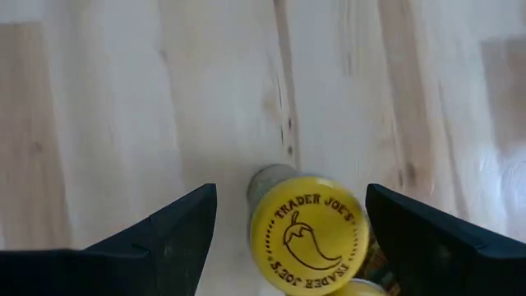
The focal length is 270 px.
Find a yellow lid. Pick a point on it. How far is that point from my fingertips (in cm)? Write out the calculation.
Where the fingertips would meet: pixel (294, 195), depth ≈ 10.9 cm
Yellow lid: pixel (309, 227), depth ≈ 10.4 cm
Forward = object depth - fingertip depth = 10.4 - 10.9 = -0.5 cm
Right of the fingertips ≈ 0.6 cm
Down from the fingertips ≈ 1.2 cm
Straight-line distance = √(forward² + right² + down²) = √((-0.5)² + 0.6² + 1.2²) = 1.4 cm
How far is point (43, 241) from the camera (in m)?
0.197
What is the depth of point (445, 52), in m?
0.228
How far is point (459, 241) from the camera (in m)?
0.061
